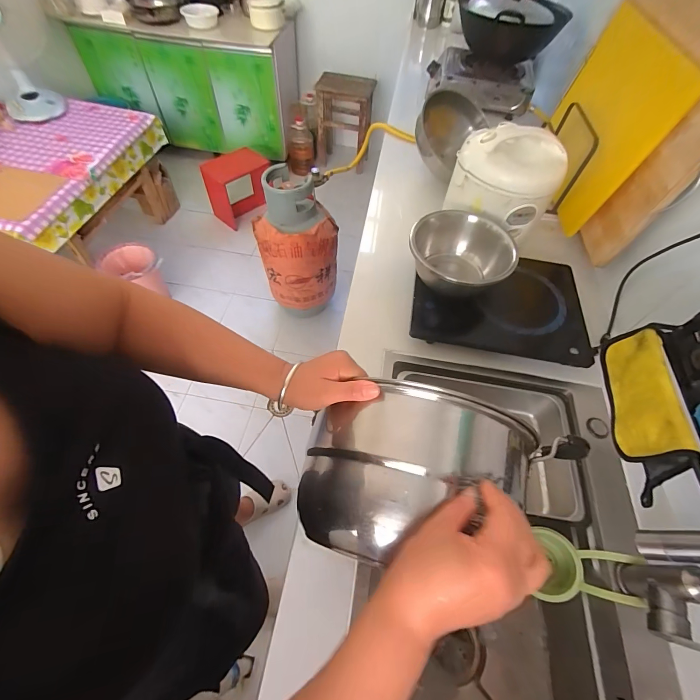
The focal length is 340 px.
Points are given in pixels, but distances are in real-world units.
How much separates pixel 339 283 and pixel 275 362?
1.63m

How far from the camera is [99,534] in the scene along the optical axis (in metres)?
0.29

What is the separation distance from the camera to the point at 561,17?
3.735 feet

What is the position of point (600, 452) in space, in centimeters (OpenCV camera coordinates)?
(45.6, 18.7, 62.0)

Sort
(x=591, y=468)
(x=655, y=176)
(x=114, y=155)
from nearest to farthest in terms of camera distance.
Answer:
(x=591, y=468), (x=655, y=176), (x=114, y=155)

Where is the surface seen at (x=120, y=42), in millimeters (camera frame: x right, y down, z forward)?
(-1289, -1725, 1943)

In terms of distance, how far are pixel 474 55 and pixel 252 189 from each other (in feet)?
4.32

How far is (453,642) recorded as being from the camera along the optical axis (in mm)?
612

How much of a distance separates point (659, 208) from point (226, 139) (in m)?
2.46

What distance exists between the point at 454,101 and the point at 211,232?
1.57 m

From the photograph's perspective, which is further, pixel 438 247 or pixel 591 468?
pixel 438 247

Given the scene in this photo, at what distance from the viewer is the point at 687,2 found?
0.72 meters

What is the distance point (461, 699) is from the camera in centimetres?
57.6

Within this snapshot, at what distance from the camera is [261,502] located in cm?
125.9

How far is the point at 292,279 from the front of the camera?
1480 millimetres

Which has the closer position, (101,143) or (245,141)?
(101,143)

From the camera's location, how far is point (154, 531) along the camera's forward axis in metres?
0.33

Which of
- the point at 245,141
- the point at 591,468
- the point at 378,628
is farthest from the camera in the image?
the point at 245,141

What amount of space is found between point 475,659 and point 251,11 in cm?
282.9

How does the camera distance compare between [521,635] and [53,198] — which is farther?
[53,198]

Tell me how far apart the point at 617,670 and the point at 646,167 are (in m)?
0.88

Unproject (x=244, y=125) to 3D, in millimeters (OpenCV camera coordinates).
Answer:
(-662, -1410, 2163)

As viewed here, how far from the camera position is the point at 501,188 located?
2.497 feet
